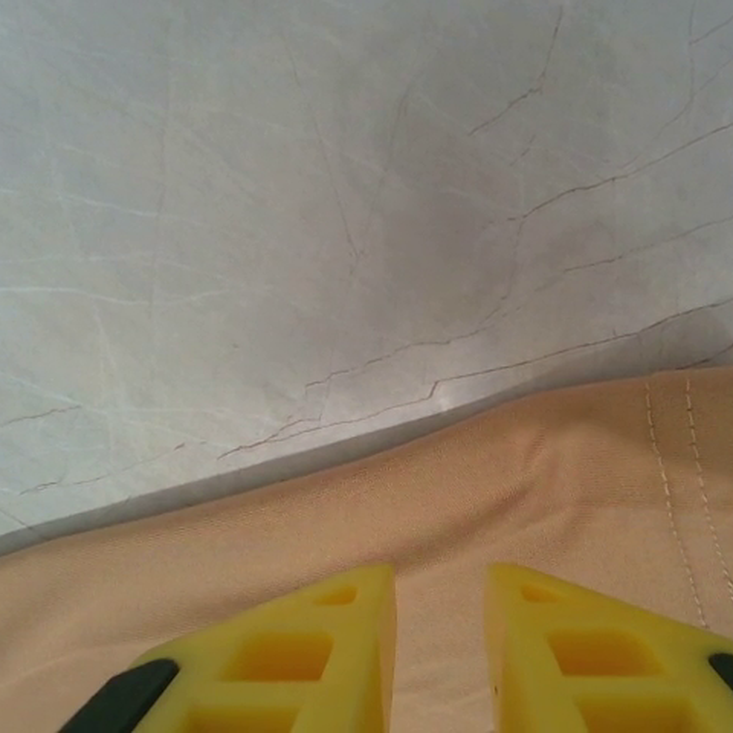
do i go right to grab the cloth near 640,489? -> Yes
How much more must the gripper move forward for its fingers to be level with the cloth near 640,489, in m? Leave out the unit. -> 0.025
